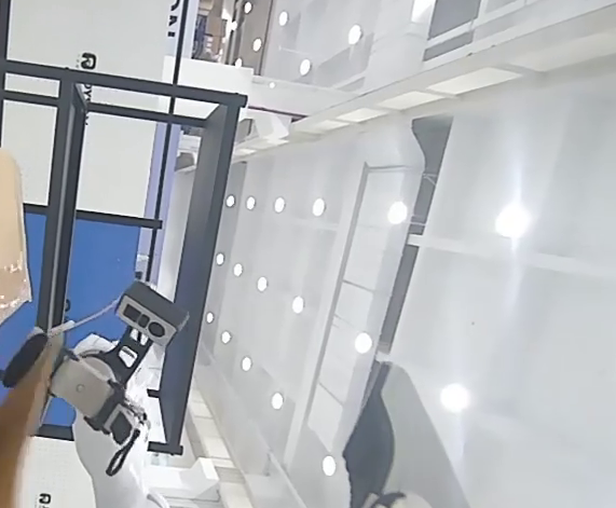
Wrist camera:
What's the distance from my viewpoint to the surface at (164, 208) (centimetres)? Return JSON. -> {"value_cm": 321}
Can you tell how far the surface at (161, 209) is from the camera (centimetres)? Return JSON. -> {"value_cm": 320}
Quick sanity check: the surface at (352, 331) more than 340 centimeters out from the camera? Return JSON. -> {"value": true}
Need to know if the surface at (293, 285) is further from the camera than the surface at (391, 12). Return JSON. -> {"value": true}
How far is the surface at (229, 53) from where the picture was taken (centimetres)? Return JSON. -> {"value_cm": 674}
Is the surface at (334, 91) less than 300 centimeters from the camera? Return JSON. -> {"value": false}
